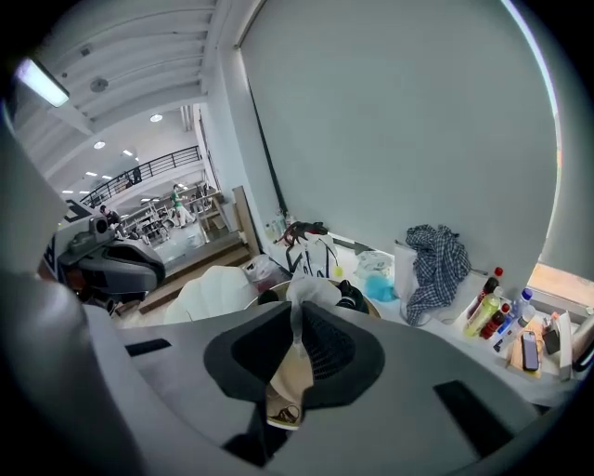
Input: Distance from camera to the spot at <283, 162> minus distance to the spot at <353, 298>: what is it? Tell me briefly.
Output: Approximately 74.2 centimetres.
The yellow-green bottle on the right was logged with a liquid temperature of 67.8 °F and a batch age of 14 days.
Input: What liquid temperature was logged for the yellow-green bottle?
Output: 67.8 °F
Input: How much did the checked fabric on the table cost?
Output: Can't tell from the photo
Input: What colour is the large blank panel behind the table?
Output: Greyish green
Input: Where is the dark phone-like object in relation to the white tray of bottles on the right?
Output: The dark phone-like object is next to the bottles, at the right-hand end of the table.
